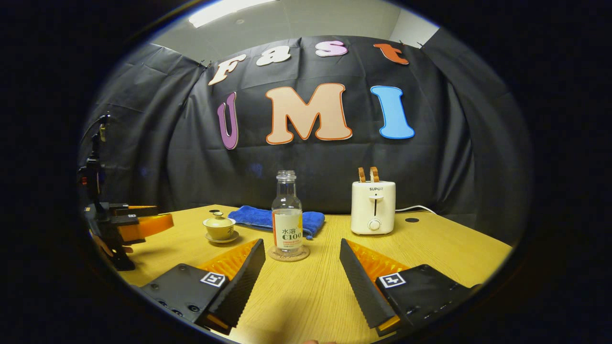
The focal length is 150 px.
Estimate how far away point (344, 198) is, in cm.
63.9
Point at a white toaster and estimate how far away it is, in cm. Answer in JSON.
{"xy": [373, 198], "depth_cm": 37.4}
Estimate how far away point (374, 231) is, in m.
0.381
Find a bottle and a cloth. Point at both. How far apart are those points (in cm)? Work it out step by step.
Bottle: at (285, 204), depth ≈ 29.2 cm
Cloth: at (251, 216), depth ≈ 48.3 cm
Difference across the image ≈ 17.4 cm
Depth difference = 48.3 - 29.2 = 19.1 cm
Straight-line distance = √(difference across the image² + depth difference²) = √(17.4² + 19.1²) = 25.8 cm
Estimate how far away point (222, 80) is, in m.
0.696
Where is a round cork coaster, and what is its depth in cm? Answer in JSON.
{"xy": [302, 252], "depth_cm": 31.7}
